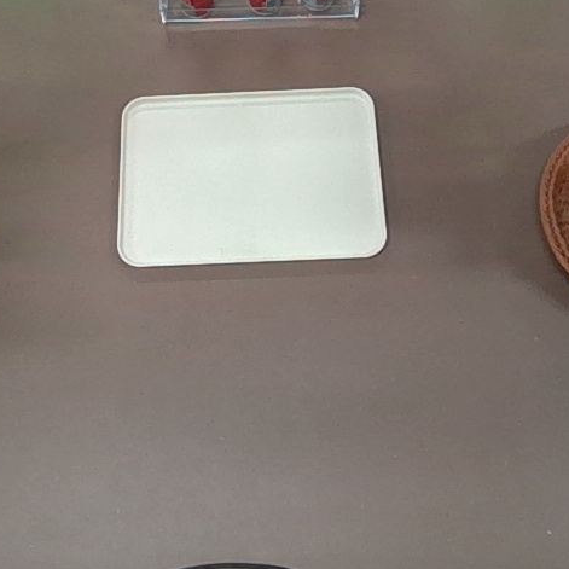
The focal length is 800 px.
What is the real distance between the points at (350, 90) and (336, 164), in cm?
12.4
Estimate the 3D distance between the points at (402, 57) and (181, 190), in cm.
39.2
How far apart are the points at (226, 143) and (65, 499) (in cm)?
52.2
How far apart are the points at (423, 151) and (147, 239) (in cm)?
41.5
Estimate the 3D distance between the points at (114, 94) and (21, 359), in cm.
41.1
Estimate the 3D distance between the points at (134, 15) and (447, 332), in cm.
67.6
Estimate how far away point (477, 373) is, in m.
1.030
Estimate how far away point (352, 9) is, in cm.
124.2
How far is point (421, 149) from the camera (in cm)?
115.4
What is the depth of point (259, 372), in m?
1.042
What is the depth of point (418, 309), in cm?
106.6
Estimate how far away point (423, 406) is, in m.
1.018
